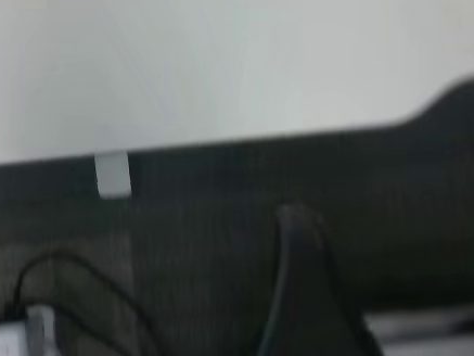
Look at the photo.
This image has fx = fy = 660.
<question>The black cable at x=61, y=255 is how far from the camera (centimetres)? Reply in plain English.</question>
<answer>The depth is 142.6 cm.</answer>
